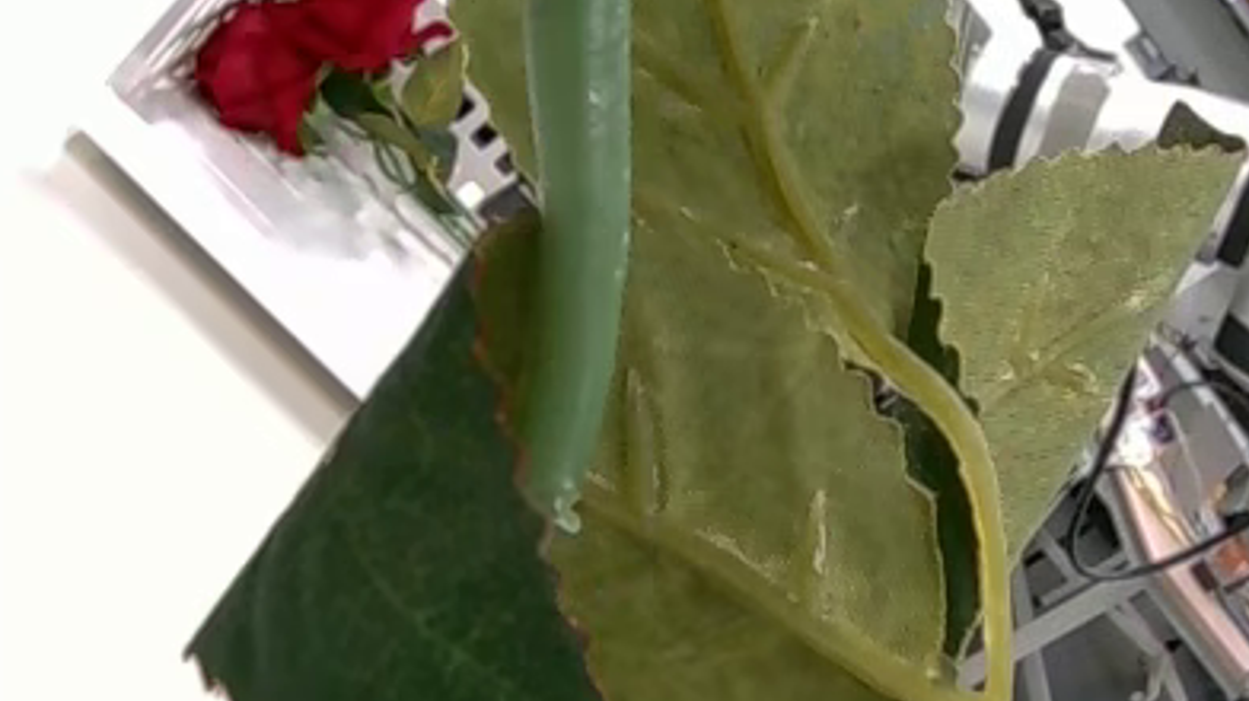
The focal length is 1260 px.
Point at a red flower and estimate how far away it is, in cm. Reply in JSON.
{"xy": [256, 71], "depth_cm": 69.9}
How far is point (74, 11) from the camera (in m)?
0.692
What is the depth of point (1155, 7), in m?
5.295
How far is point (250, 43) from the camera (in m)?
0.700
